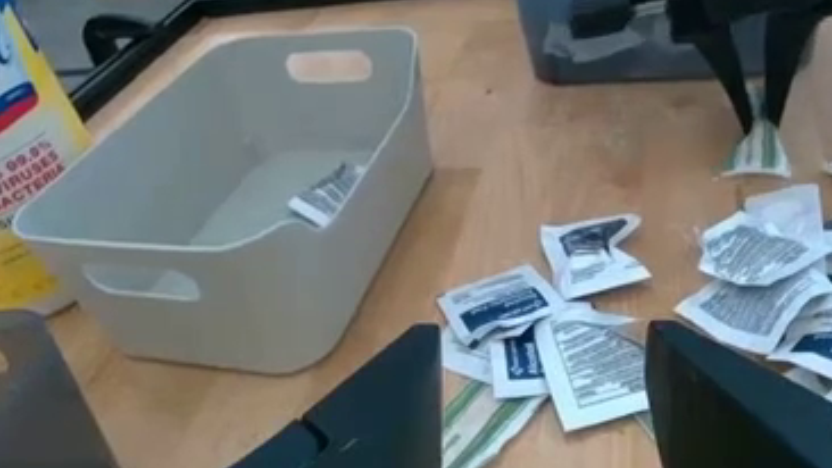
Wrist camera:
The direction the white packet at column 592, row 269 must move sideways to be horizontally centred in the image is left.
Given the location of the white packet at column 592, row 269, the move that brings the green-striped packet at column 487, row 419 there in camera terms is 4.8 cm right, 5.4 cm up and 5.1 cm forward.
